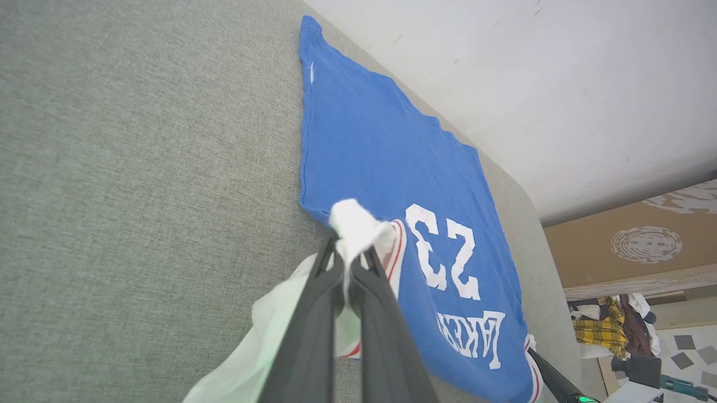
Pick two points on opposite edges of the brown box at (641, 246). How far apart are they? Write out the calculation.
Real span ≈ 24.2 cm
Edge pixels: (630, 204), (651, 278)
Span in pixels = sqrt((651 - 630)^2 + (278 - 204)^2) = 77 px
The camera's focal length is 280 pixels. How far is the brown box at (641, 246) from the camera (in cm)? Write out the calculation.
Distance from the camera = focal length * real span / span in pixels = 280 * 24.2 / 77 = 88.0 cm
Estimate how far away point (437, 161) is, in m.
0.361
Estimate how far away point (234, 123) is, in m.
0.190
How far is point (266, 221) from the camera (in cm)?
18.0
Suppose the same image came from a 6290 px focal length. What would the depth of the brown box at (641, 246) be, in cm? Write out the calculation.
Distance from the camera = focal length * real span / span in pixels = 6290 * 24.2 / 77 = 1976.9 cm
